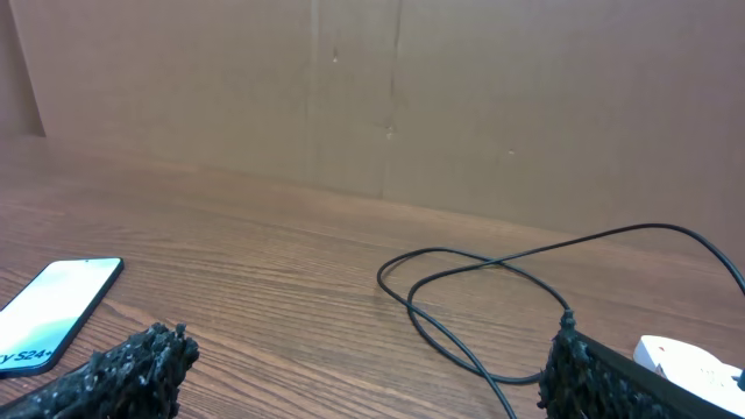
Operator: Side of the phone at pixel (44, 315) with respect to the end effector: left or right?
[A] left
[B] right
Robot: [A]
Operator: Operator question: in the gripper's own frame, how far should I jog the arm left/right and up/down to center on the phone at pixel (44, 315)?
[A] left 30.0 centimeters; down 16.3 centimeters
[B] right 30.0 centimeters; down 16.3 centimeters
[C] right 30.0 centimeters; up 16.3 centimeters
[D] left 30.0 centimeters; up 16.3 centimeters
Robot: [A]
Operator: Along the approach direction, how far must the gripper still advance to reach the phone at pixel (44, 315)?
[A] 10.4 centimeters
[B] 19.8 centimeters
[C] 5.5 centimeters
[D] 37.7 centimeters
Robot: [B]
